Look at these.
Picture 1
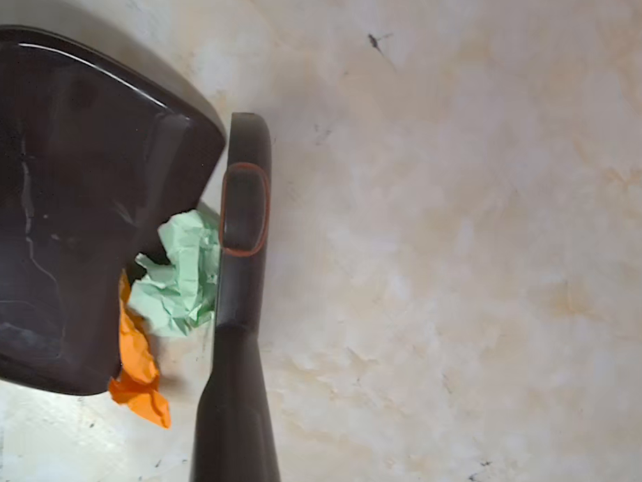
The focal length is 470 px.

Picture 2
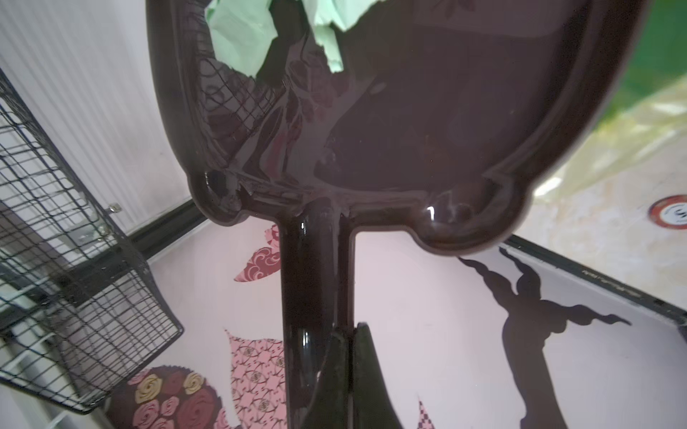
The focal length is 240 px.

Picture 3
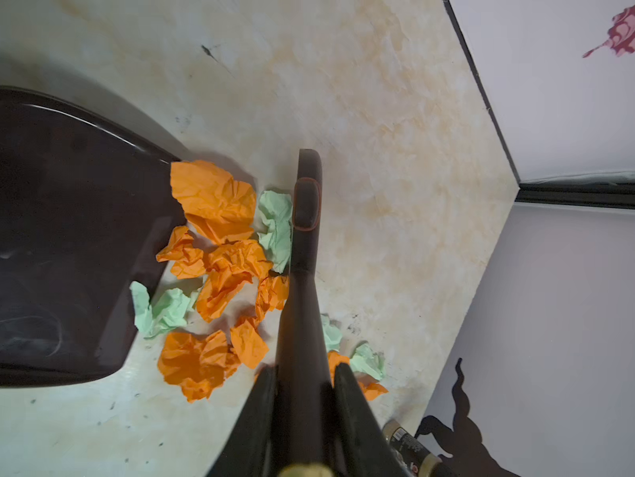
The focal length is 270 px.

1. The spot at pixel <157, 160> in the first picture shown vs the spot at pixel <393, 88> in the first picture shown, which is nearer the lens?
spot at pixel <157, 160> in the first picture shown
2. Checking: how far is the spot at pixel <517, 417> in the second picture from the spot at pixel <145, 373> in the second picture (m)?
0.407
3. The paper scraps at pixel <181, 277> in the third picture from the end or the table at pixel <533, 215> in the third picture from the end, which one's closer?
paper scraps
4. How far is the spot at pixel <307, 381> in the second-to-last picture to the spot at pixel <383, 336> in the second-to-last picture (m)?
0.242
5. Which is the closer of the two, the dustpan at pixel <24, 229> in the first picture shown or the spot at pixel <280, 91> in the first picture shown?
dustpan at pixel <24, 229> in the first picture shown
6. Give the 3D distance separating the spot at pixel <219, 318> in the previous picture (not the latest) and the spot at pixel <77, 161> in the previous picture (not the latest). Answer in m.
0.239
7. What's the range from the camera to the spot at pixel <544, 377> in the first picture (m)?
0.406
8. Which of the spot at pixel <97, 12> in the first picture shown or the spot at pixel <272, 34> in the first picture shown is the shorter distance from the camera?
spot at pixel <97, 12> in the first picture shown
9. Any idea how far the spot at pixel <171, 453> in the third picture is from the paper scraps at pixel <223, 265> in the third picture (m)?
0.173
